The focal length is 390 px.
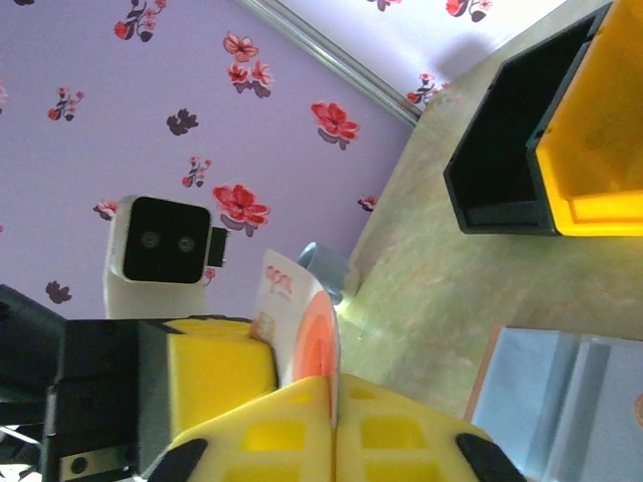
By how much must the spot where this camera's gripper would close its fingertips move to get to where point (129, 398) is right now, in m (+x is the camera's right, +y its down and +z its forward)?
(-0.086, 0.031, 0.074)

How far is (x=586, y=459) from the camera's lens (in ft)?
0.708

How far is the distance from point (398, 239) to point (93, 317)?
1.754 ft

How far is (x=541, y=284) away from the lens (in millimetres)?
320

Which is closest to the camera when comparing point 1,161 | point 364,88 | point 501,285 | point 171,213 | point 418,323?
point 171,213

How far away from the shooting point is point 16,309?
212 millimetres

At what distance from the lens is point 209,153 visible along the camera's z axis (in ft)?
2.485

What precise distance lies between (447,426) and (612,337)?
0.238m

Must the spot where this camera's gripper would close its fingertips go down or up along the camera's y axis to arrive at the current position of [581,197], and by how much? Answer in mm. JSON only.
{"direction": "up", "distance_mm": 67}

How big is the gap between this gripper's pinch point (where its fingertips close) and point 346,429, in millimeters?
27

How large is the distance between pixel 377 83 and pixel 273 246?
426mm

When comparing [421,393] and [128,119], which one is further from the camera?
[128,119]

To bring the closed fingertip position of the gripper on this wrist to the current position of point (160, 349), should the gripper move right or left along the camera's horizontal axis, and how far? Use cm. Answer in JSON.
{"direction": "left", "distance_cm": 6.0}

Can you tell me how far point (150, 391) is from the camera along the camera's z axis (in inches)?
5.72

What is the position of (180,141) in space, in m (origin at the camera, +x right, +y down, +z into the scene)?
(-0.274, -0.191, 0.741)

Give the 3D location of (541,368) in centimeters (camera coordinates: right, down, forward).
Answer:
(15.0, 8.7, 26.8)

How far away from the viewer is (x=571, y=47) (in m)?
0.340

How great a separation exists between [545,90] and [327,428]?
0.442 metres

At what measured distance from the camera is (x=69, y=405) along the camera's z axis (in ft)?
0.511

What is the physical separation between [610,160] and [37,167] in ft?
2.613

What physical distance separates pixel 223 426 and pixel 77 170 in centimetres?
75.6

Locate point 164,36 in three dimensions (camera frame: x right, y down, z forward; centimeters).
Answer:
(-30.7, -39.4, 74.3)

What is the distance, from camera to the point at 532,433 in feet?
0.816

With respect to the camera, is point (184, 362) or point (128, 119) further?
point (128, 119)

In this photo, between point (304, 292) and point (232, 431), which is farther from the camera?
point (304, 292)

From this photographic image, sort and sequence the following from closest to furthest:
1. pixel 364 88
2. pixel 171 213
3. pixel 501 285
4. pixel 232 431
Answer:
pixel 232 431 < pixel 171 213 < pixel 501 285 < pixel 364 88

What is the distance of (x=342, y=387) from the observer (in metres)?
0.082
